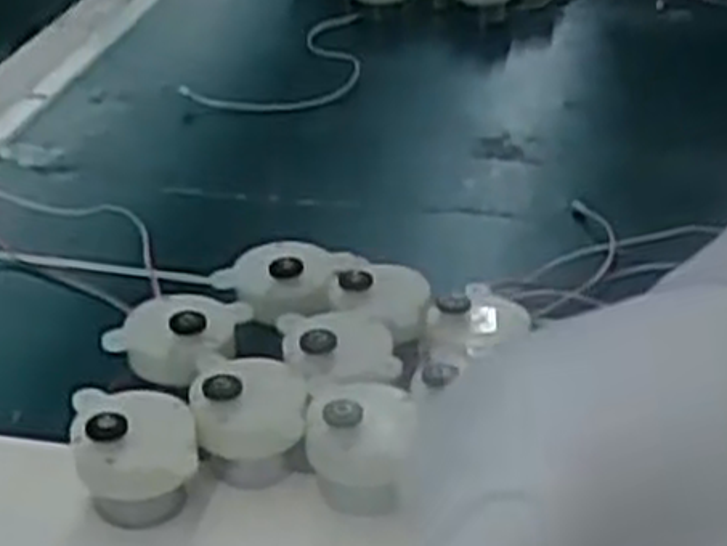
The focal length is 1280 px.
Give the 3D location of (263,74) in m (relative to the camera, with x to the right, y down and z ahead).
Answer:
(-0.045, -0.090, 0.591)

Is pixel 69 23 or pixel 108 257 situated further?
pixel 69 23

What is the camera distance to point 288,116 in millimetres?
582

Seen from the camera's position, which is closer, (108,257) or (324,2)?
(108,257)

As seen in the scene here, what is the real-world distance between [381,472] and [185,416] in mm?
57

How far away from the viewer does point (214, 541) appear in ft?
1.133

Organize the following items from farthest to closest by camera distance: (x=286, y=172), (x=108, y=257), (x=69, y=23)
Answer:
(x=69, y=23) > (x=286, y=172) > (x=108, y=257)

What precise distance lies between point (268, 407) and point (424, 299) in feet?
0.230

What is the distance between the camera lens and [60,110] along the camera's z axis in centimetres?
57.4

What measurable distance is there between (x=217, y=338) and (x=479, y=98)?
0.261 metres

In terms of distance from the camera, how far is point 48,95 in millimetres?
587

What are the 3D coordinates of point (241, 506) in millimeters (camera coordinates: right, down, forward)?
(-34, 65, 358)

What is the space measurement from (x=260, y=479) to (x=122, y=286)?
12.0cm

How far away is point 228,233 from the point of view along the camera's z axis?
518mm

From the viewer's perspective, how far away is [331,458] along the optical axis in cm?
34.5

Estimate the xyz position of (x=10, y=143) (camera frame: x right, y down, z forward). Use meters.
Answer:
(-0.147, -0.054, 0.550)

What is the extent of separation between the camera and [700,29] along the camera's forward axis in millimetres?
700

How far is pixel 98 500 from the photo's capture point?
344 millimetres

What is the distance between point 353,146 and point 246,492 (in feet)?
0.728

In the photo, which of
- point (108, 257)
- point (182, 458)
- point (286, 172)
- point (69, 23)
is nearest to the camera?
point (182, 458)

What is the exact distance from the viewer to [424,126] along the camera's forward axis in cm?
56.9

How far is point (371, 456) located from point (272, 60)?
30.3 cm
